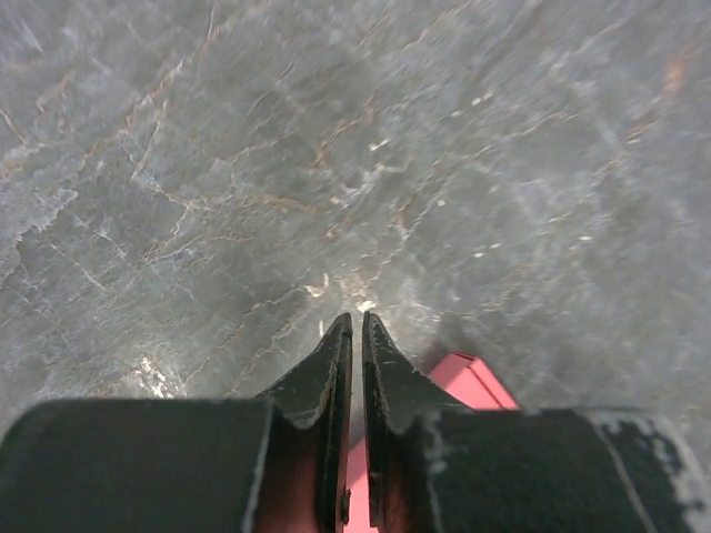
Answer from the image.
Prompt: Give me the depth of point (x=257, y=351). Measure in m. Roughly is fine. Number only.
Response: 0.19

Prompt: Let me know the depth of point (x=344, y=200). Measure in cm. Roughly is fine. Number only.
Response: 20

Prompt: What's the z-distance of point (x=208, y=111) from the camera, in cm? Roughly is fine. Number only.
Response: 18

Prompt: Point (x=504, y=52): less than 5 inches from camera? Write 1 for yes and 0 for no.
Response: 0

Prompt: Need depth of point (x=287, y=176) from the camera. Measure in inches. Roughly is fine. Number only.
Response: 8

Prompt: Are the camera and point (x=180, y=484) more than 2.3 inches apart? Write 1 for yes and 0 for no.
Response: 0

